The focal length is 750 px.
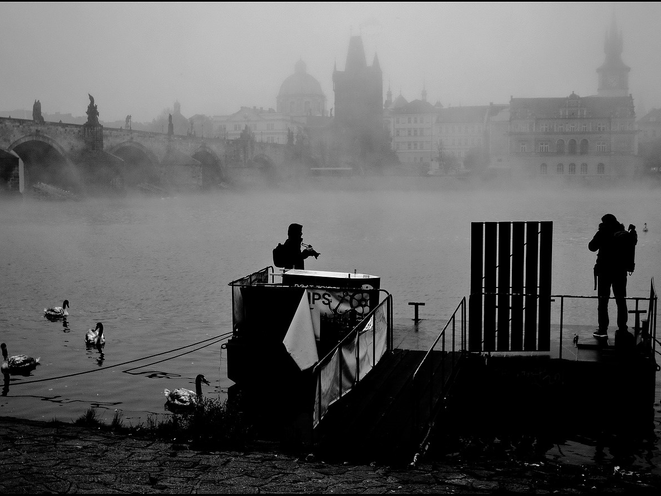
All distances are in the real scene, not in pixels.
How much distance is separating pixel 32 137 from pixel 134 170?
44.3ft

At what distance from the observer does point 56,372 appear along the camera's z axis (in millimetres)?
10561

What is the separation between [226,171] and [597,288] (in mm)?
58760

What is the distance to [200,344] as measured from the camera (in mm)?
12116

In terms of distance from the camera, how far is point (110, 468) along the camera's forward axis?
5761 mm

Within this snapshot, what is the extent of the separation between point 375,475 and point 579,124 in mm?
72171

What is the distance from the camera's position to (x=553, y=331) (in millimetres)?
9204

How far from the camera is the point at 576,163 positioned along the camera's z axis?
2842 inches

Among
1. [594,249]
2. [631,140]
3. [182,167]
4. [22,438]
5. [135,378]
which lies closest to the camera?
[22,438]

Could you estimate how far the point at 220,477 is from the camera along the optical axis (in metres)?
5.48

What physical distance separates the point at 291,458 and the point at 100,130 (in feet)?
145

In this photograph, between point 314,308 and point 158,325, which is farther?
point 158,325

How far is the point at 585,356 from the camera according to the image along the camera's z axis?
7.85 meters

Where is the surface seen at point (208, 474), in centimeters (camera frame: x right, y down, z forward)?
(-91, 169, 557)

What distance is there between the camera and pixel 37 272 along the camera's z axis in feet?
68.1

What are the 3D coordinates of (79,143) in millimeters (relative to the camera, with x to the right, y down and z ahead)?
(-15452, -6386, 45932)

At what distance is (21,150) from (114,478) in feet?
138

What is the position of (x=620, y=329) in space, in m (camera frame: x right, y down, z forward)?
(3.06, 0.86, 7.88)

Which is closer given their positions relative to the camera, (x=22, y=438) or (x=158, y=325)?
(x=22, y=438)

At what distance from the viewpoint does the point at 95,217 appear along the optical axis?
3718 cm

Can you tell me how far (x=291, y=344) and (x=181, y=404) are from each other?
1.78m

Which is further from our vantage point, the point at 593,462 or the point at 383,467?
the point at 593,462

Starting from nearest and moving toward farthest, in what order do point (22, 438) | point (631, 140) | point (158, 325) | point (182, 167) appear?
point (22, 438), point (158, 325), point (182, 167), point (631, 140)
